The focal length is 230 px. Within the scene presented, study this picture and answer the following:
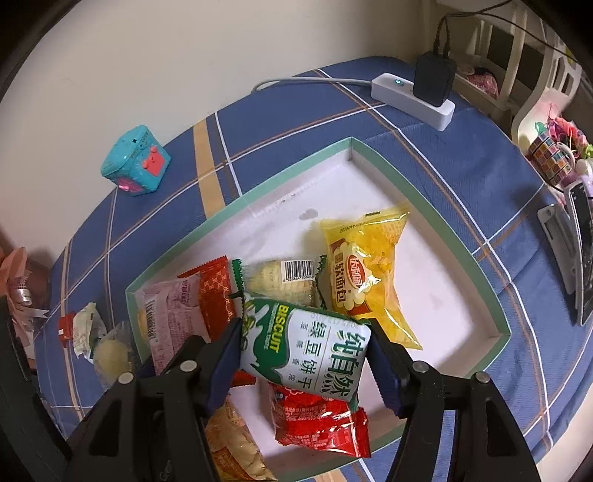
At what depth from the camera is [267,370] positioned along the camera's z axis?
0.098 metres

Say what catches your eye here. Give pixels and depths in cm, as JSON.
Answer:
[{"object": "yellow bread packet", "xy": [367, 286], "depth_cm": 12.9}, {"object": "red packet", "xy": [322, 423], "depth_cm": 11.4}, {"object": "orange-red packet", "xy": [217, 297], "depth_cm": 19.2}, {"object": "white power strip", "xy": [413, 101], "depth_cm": 21.0}, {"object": "barcode", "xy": [299, 269], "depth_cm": 17.2}, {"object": "tray", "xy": [441, 272], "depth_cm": 16.8}]

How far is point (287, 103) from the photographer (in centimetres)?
27.9

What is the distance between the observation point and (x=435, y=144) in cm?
21.1

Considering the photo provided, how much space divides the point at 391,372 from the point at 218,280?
16.8 cm

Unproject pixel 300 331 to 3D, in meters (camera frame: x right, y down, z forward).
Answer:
(0.000, 0.031, 0.098)

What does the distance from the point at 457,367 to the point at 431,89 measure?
0.968ft

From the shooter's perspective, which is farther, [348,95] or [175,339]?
[348,95]

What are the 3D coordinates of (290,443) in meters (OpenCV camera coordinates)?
(-0.007, 0.121, 0.115)

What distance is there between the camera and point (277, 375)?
97mm

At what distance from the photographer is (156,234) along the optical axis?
0.810ft

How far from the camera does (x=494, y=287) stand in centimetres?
15.3

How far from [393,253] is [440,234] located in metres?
0.054

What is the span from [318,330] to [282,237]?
0.407 ft

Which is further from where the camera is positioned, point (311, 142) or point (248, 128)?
point (248, 128)

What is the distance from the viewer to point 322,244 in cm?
19.8

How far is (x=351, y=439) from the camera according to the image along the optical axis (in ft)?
0.356

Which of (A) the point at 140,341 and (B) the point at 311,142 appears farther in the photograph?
(B) the point at 311,142
